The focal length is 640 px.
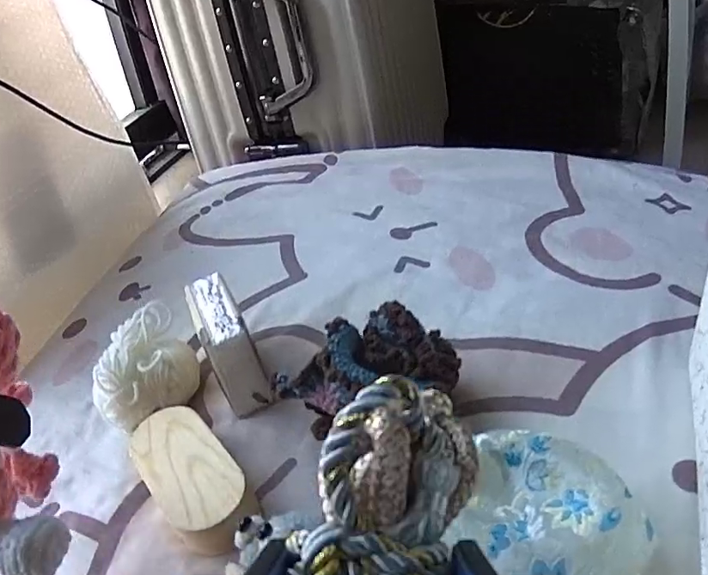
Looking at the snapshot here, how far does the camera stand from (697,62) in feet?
3.243

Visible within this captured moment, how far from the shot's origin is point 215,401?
366 mm

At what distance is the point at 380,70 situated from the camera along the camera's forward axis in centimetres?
63.0

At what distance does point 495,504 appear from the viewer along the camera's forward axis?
24.2cm

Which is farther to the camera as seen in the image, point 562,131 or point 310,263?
point 562,131

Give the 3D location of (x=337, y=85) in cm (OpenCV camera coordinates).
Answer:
(-1.8, -20.2, 61.4)

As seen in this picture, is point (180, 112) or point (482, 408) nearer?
point (482, 408)

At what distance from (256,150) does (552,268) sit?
1.255ft

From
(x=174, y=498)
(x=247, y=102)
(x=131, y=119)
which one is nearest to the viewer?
(x=174, y=498)

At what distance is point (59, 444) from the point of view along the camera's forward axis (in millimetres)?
366

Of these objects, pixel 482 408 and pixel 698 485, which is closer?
pixel 698 485

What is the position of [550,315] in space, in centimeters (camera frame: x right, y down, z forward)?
(12.0, 1.5, 37.8)

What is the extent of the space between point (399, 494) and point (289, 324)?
298 mm

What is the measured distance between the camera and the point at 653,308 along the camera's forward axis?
36.7 cm

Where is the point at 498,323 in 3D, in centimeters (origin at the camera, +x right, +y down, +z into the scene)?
(8.8, 2.1, 38.0)

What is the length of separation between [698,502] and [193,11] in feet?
2.011

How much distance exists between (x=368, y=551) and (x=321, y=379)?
0.629 feet

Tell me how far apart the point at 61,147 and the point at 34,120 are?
40 mm

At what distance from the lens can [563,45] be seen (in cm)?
84.0

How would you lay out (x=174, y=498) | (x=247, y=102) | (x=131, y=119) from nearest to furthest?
(x=174, y=498), (x=247, y=102), (x=131, y=119)

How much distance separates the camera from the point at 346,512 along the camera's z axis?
117mm

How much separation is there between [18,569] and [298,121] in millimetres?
547

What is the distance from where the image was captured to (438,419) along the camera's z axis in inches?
5.33
